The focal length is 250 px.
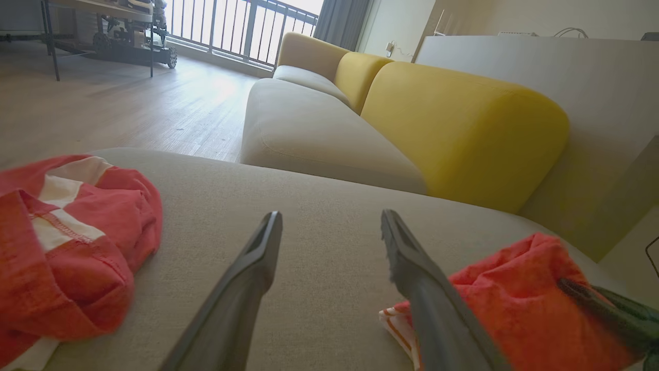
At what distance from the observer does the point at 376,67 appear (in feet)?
5.68

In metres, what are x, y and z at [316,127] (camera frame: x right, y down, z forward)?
(-0.044, -0.234, 0.849)

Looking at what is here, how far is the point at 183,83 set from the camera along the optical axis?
2179mm

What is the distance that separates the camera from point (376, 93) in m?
1.53

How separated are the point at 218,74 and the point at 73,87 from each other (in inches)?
66.85

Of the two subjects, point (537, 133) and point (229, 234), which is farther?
point (537, 133)

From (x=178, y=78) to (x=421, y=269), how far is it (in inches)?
110.94

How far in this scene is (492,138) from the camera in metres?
0.73

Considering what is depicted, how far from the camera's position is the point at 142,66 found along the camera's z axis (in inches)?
88.32

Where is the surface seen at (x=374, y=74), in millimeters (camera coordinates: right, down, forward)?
(309, -852, 1740)

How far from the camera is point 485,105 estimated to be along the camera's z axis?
0.73 meters

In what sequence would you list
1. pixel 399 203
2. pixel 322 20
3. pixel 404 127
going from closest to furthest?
1. pixel 399 203
2. pixel 404 127
3. pixel 322 20

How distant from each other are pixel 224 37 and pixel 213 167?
393.2 centimetres

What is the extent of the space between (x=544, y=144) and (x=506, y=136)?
124 millimetres

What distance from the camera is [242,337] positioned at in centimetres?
6.3

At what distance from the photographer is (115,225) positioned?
201mm

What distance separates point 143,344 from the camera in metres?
0.17

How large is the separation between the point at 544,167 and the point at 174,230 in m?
0.98

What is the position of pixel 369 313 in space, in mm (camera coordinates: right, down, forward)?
(39, 114, 244)

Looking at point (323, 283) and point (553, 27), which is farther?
point (553, 27)

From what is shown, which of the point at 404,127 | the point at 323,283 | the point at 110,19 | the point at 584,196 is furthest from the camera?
the point at 110,19

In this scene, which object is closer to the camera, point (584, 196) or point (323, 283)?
point (323, 283)

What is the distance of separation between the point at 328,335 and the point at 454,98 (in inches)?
35.04
